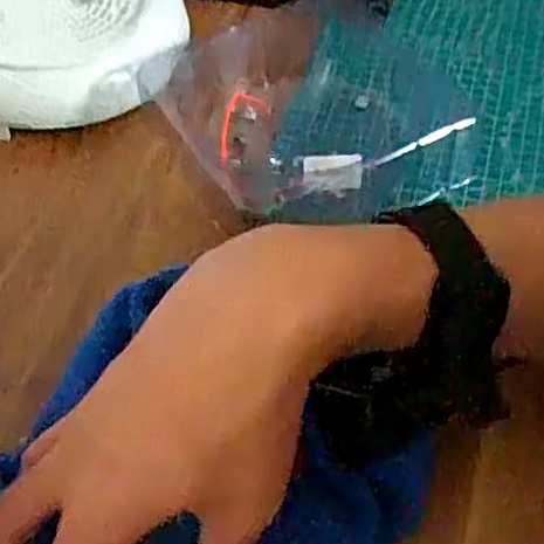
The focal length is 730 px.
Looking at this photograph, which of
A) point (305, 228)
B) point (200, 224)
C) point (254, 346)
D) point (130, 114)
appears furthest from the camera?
point (130, 114)

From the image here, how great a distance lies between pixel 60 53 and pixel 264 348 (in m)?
0.38

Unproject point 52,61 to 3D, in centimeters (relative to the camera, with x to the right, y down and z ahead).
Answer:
(-15.1, -14.3, 52.6)

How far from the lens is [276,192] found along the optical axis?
0.48 meters

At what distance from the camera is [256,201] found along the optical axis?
47.7cm

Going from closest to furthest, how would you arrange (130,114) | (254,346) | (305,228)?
(254,346), (305,228), (130,114)

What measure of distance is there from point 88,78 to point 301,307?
360mm

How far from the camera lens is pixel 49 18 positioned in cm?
55.0

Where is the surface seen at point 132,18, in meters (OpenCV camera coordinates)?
(-0.099, -0.178, 0.546)

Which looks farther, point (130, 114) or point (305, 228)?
point (130, 114)

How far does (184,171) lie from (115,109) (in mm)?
83

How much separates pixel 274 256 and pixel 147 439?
0.07 meters

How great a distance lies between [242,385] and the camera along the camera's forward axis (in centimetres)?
22.3

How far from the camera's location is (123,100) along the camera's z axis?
0.53 meters

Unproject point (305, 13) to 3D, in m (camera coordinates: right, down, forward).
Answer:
(0.028, -0.207, 0.618)

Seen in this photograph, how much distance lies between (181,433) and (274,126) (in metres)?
0.34

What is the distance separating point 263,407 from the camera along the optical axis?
0.23 meters

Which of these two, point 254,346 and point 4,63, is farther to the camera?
point 4,63

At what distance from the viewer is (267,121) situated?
0.53 m

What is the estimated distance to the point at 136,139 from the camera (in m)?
0.53

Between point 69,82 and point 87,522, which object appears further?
point 69,82

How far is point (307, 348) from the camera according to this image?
8.86 inches
